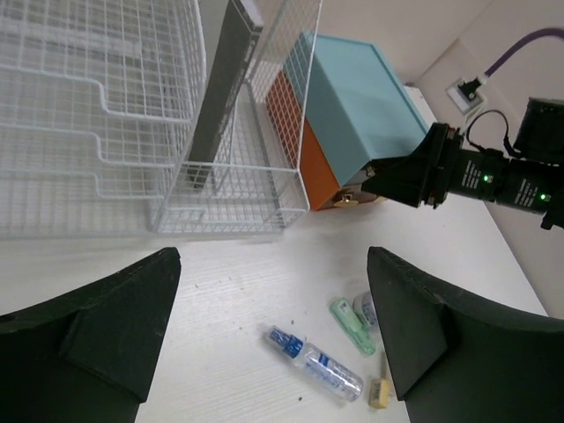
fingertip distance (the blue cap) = 29.0 cm.
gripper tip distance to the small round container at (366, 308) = 36.1 cm.
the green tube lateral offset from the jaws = 9.9 cm to the right.
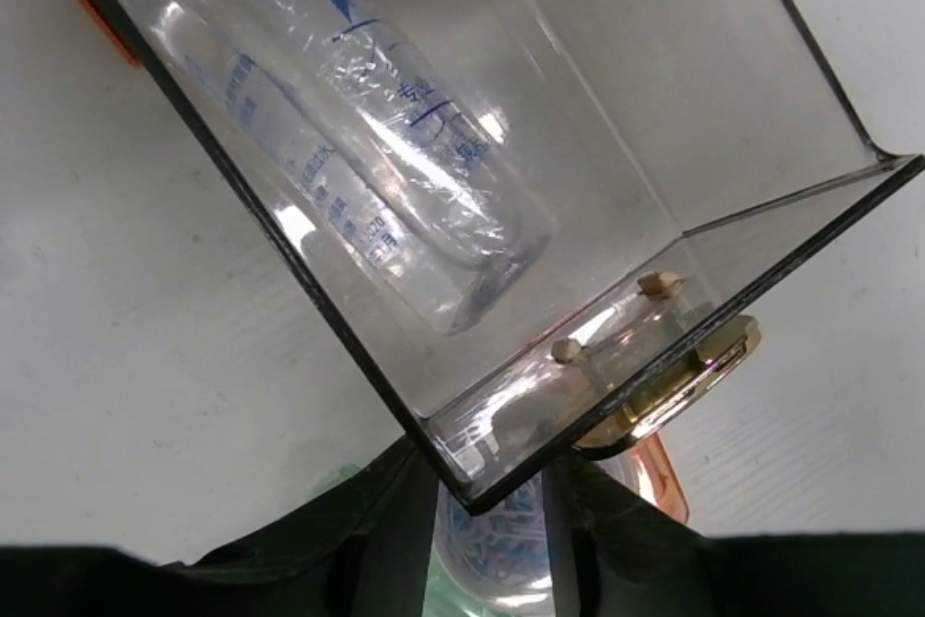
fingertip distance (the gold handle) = 4.9 cm.
